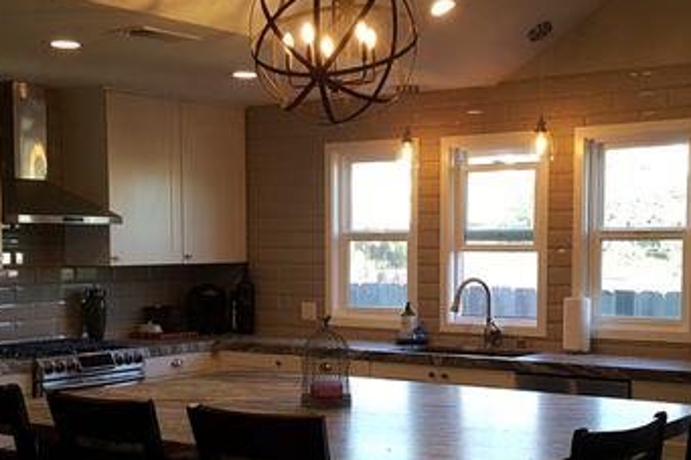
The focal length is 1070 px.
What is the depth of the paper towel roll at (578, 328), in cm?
535.5
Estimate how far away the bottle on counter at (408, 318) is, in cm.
593.8
